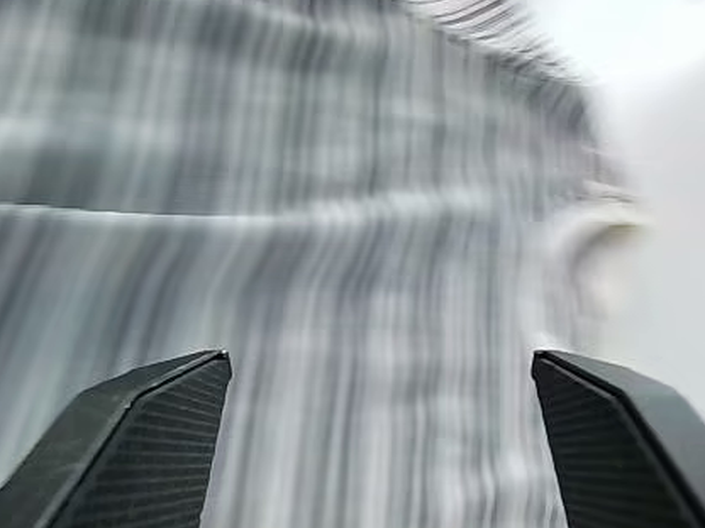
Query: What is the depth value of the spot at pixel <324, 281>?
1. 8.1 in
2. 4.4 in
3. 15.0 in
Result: 1. 8.1 in
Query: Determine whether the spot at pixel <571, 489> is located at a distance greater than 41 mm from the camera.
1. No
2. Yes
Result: 2. Yes
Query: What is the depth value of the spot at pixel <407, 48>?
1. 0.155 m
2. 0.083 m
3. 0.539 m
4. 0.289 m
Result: 4. 0.289 m
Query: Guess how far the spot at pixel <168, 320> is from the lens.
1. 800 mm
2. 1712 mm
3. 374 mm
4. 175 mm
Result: 4. 175 mm
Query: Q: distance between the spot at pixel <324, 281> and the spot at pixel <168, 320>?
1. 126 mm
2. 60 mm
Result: 2. 60 mm
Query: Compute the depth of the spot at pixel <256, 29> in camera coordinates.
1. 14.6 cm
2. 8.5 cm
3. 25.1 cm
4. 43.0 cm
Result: 3. 25.1 cm
